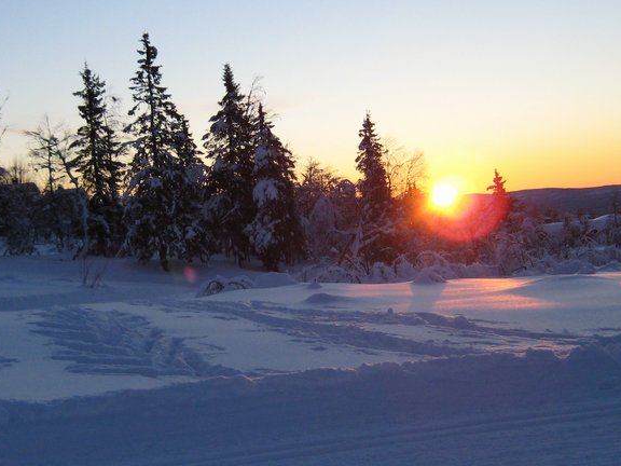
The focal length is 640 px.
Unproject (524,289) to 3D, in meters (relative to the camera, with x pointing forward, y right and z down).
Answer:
(16.11, 5.26, 1.40)

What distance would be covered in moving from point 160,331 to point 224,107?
99.6 ft

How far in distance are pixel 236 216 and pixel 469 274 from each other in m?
17.3

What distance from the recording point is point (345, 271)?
92.6ft

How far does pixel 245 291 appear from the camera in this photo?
18.4 metres

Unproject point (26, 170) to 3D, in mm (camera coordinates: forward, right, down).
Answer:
(57450, -25751, -5598)

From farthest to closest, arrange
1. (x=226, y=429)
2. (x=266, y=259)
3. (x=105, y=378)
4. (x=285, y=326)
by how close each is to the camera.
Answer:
(x=266, y=259) → (x=285, y=326) → (x=105, y=378) → (x=226, y=429)

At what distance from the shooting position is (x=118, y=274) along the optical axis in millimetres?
35727

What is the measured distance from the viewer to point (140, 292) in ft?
88.6

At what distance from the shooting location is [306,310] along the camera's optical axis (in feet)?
45.1

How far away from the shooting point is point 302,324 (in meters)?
11.7

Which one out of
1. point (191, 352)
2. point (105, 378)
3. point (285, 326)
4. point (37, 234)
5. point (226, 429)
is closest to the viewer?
point (226, 429)

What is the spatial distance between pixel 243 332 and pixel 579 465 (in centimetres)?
653

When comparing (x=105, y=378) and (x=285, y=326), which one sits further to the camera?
(x=285, y=326)

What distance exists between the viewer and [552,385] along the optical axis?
717 cm

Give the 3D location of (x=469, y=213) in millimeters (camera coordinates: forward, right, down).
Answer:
(43790, 10619, -1324)

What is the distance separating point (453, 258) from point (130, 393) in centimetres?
3498

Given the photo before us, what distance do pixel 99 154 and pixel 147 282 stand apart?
35.4ft

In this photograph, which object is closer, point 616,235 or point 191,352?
point 191,352

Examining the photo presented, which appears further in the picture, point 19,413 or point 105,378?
point 105,378

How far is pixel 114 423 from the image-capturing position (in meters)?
6.22

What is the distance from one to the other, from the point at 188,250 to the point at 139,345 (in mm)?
27519

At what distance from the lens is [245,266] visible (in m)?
40.7
